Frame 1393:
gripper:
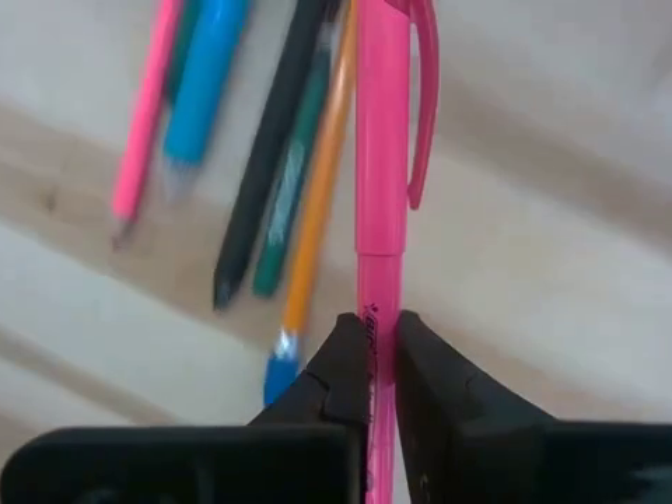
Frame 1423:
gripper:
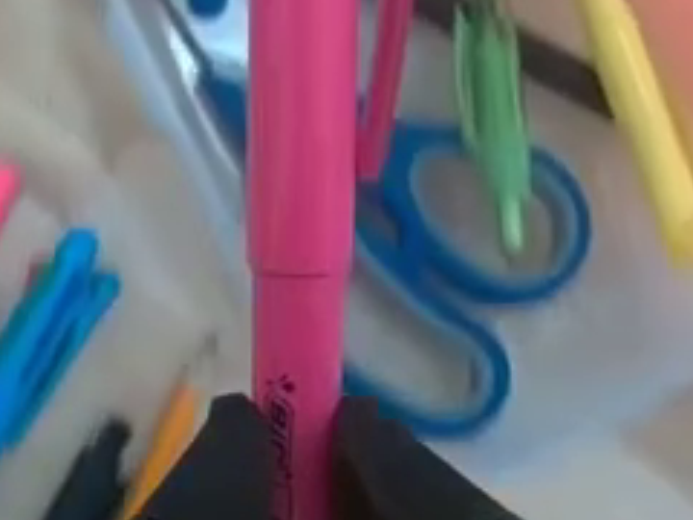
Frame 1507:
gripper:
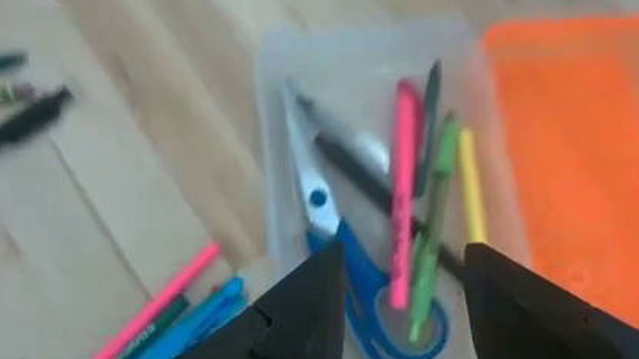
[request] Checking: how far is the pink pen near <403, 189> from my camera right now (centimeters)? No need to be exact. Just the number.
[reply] 28
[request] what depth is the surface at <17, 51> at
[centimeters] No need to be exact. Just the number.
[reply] 31
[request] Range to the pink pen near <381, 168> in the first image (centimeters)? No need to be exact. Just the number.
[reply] 10
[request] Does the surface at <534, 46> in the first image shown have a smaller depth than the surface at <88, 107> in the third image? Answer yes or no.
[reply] Yes
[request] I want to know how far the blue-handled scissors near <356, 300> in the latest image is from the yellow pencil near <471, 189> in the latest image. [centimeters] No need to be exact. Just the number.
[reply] 9
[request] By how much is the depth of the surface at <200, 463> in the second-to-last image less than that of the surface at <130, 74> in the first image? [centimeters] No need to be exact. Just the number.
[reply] 7
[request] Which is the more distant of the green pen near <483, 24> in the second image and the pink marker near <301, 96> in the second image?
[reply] green pen
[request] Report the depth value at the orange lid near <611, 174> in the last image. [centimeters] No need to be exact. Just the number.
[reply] 31
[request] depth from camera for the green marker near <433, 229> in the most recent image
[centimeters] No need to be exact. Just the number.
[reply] 28
